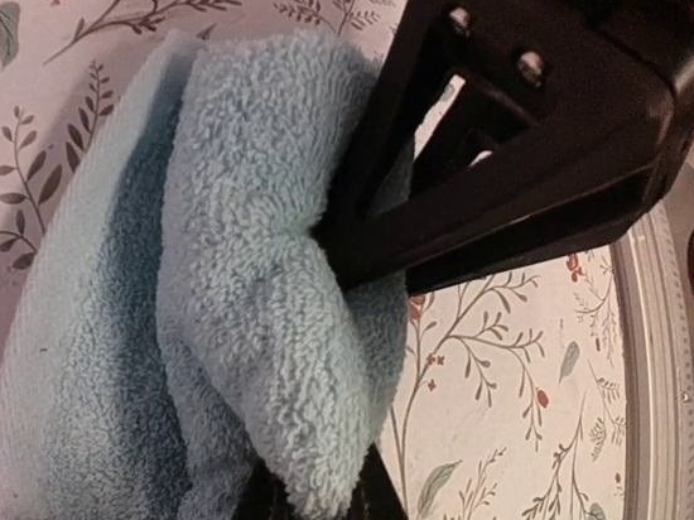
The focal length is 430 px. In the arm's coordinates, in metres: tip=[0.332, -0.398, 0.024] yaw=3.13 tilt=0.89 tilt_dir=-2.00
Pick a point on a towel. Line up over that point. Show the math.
Towel: at (188, 345)
Spot straight below the gripper: (278, 443)
Error right in the picture ≈ -0.031 m
Error up in the picture ≈ 0.026 m
Picture right, in the arm's axes = (cos(yaw), sin(yaw)) = (cos(3.13), sin(3.13)) = (-1.000, 0.012)
Picture up, in the arm's axes = (-sin(yaw), cos(yaw)) = (-0.012, -1.000)
Move = error right × picture right + error up × picture up = -0.031 × (-1.000, 0.012) + 0.026 × (-0.012, -1.000) = (0.031, -0.026) m
Goal = tip + move = (0.332, -0.398) + (0.031, -0.026) = (0.363, -0.424) m
Distance to move = √(0.031² + (-0.026)²) = 0.040 m
Lined up to begin with (within 0.02 m)? 0.040 ≥ 0.02, so no
